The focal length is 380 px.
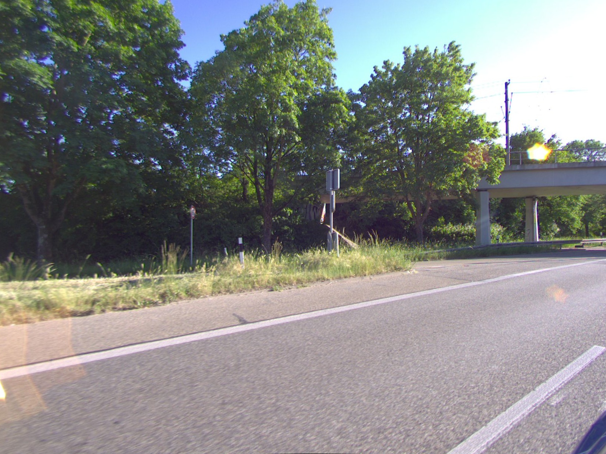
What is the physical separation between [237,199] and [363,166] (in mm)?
9844

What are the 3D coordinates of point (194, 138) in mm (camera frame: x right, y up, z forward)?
(-5296, 4155, 18506)

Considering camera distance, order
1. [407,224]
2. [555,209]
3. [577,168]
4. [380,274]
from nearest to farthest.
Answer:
[380,274]
[577,168]
[407,224]
[555,209]

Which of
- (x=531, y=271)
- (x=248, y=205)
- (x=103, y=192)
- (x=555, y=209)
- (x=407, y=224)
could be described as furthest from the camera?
(x=555, y=209)

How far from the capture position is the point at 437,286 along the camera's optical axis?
353 inches

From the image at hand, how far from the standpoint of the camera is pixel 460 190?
1044 inches

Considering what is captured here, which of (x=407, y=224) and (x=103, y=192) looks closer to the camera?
(x=103, y=192)

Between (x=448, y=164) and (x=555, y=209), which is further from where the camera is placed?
(x=555, y=209)

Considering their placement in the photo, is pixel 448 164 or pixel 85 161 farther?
pixel 448 164

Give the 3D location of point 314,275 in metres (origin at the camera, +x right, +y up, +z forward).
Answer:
(0.32, -1.23, 9.89)

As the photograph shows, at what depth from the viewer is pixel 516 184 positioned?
94.7 ft

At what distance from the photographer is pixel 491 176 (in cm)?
2389

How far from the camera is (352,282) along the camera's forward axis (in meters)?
9.77

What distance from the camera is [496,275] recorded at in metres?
10.9

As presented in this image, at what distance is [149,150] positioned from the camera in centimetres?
1826

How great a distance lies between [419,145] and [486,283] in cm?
1375

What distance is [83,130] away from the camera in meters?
17.2

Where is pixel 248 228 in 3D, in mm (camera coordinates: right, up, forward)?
(-3307, -104, 23027)

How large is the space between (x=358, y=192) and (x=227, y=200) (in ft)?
31.5

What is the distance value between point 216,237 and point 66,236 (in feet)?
34.0

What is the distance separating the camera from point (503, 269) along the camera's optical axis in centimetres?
1254

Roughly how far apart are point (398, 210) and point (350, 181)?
15482 mm

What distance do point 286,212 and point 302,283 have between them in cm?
1962
